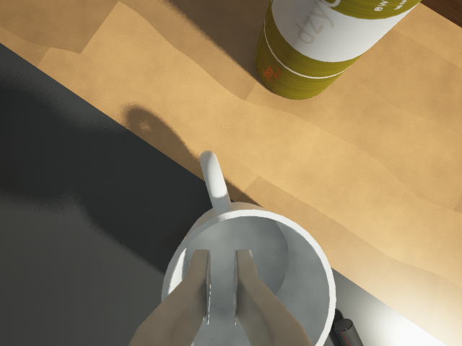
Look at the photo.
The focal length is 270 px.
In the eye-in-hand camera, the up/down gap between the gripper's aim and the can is 3.9 inches up.
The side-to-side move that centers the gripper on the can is 1.9 inches to the right.
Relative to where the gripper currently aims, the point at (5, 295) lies 6.2 inches to the left and 2.6 inches down.
